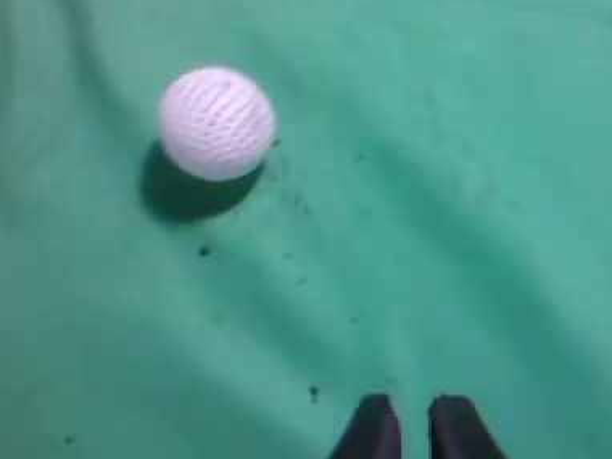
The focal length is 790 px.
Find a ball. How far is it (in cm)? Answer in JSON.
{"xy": [215, 115], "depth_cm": 26.8}
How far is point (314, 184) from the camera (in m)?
0.295
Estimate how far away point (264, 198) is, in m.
0.295
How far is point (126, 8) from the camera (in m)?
0.326
